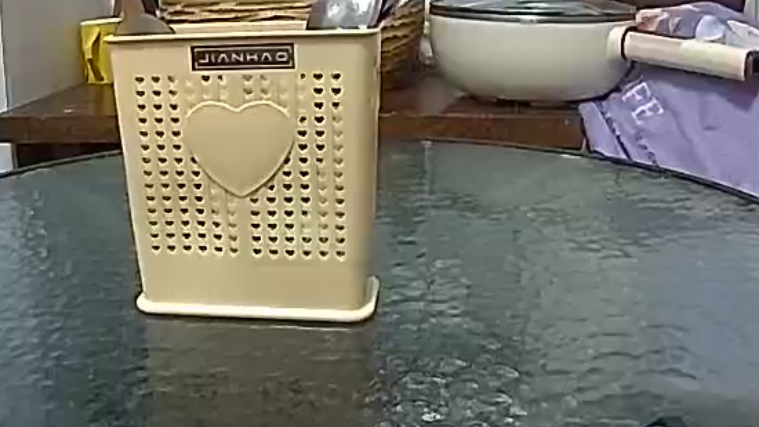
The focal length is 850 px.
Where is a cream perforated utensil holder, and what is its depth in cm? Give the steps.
Pixel: (250, 130)
Edge pixels: (240, 316), (245, 25)
Span in the image = √((245 - 240)² + (316 - 25)²) = 291 px
True span ≈ 16.0 cm
Depth = focal length · true span / span in the image = 850 · 16.0 / 291 = 46.7 cm
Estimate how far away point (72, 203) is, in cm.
71.0
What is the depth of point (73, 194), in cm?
74.2
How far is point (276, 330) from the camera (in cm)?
45.5
